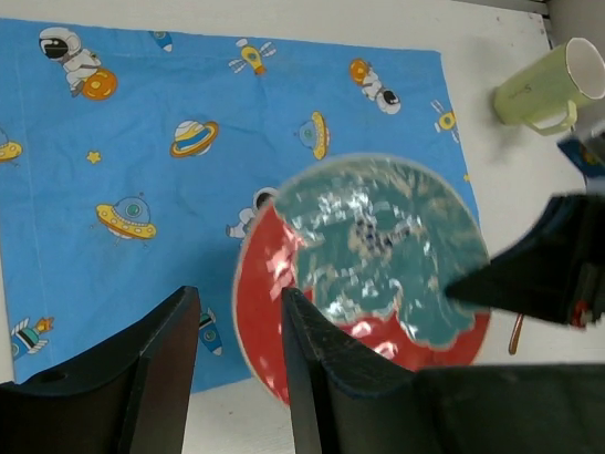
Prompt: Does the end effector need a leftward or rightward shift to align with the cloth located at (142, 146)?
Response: left

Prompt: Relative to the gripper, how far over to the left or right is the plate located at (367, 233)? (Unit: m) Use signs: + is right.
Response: 0.096

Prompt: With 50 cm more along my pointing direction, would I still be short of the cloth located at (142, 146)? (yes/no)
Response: No

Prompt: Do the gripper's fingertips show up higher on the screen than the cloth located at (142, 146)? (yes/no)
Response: No

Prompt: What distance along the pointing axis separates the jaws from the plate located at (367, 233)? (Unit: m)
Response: 0.143

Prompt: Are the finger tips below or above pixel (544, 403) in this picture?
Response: Above

